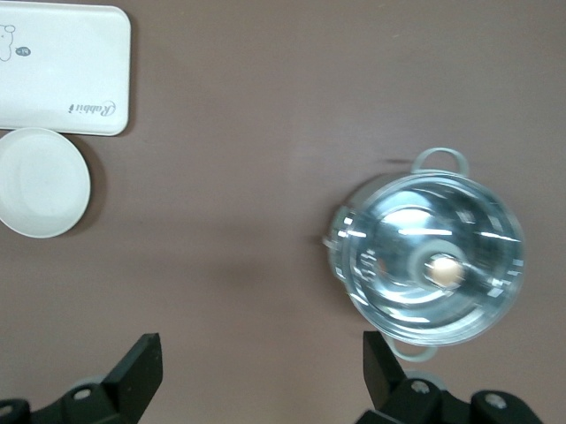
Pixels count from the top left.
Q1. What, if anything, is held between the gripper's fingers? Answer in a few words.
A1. Nothing at all

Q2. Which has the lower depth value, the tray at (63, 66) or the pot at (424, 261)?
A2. The pot, by the look of it.

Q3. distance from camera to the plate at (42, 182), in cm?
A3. About 63.2 centimeters from the camera.

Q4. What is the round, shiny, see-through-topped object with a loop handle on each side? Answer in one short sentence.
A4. It is a cooking pot with a glass lid.

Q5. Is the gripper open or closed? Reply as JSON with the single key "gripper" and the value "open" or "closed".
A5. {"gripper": "open"}

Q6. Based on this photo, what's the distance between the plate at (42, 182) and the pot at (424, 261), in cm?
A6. Approximately 66.9 centimeters.

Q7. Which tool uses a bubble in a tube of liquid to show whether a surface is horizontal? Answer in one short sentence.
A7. A spirit level does this.

